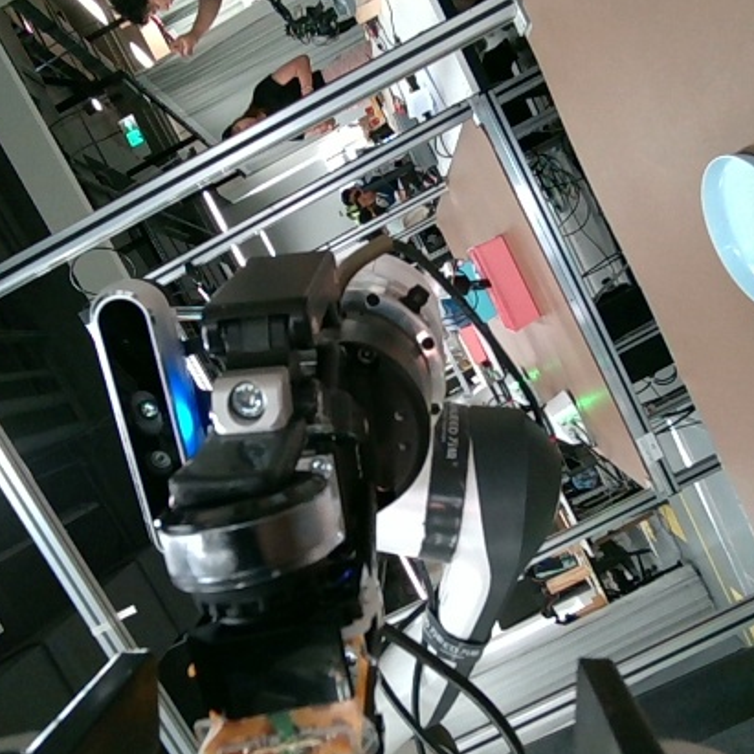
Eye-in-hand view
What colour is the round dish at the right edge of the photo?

Light blue

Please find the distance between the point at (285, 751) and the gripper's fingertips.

roughly 56 mm

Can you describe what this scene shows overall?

A tilted view from a robot's wrist shows a robot arm with a camera mounted on it, surrounded by a metal frame. Brown tabletops can be seen to the right, one with a round dish on it. In the background there are people, cables and other equipment in a large indoor workspace.

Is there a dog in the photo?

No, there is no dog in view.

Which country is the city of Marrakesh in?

Marrakesh is in Morocco.

